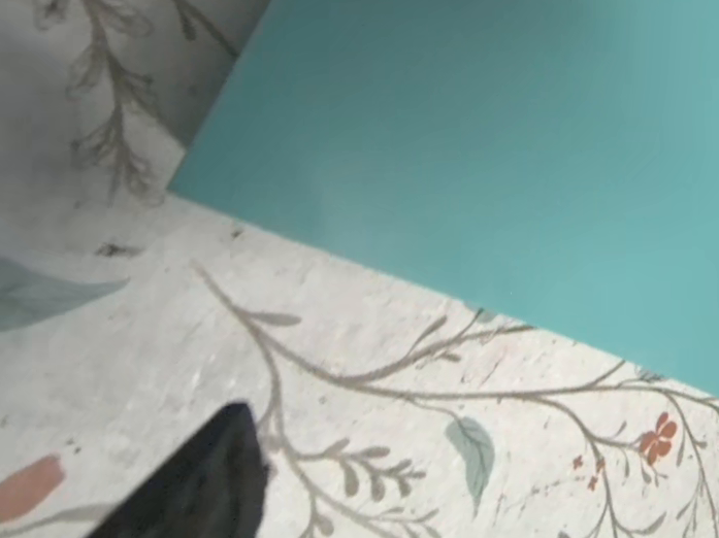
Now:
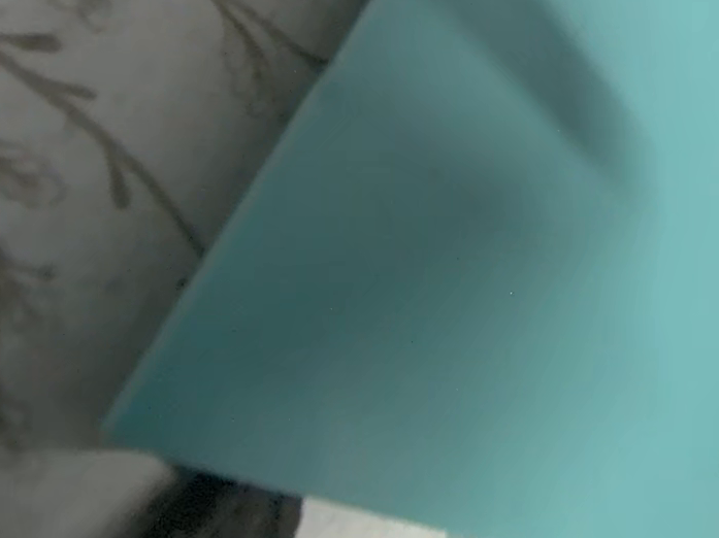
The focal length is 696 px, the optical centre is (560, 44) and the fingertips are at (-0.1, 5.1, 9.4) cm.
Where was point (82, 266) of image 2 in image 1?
[170, 76]
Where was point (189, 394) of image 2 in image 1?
[244, 161]
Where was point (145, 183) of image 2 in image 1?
[205, 26]
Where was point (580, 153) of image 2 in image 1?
out of view
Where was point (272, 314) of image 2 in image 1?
[295, 113]
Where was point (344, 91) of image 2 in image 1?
out of view
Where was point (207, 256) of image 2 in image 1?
[236, 63]
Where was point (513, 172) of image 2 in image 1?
[491, 6]
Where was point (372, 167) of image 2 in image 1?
[359, 13]
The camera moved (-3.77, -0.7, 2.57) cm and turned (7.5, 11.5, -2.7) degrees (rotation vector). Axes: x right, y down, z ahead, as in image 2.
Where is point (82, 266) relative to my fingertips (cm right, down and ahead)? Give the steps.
In image 1: (170, 76)
Lens distortion: small
With the camera's turn undone = (170, 76) rotated by (-7.5, -11.5, 2.7) degrees = (-52, 155)
Parallax in x = -52 - 82 = -134 px
Pixels from centre = -52 - 560 = -612 px
Depth = (focal length * move right - pixels from centre * move ahead) / parallax = (696 * (-3.77) - (-612) * 2.57) / (-134) = (-2623.92 - (-1572.84)) / (-134) = -1051.08 / (-134) = 7.8 cm
Right of the camera: about -5.4 cm
Down from the camera: about 2.3 cm
From the fingertips = (right, down, depth) - fingertips = (-5.4, 2.3, 7.8) - (-0.1, 5.1, 9.4) = (-5.3, -2.8, -1.6) cm
Is that point where the fingertips would close? no
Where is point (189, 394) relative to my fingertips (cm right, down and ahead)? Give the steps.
In image 1: (244, 161)
Lens distortion: small
With the camera's turn undone = (244, 161) rotated by (-7.5, -11.5, 2.7) degrees = (32, 258)
Parallax in x = 32 - 189 = -157 px
Pixels from centre = 32 - 560 = -528 px
Depth = (focal length * move right - pixels from centre * move ahead) / parallax = (696 * (-3.77) - (-528) * 2.57) / (-157) = (-2623.92 - (-1356.96)) / (-157) = -1266.96 / (-157) = 8.1 cm
Right of the camera: about -4.3 cm
Down from the camera: about 3.8 cm
From the fingertips = (right, down, depth) - fingertips = (-4.3, 3.8, 8.1) - (-0.1, 5.1, 9.4) = (-4.2, -1.3, -1.3) cm
Is that point where the fingertips would close? maybe
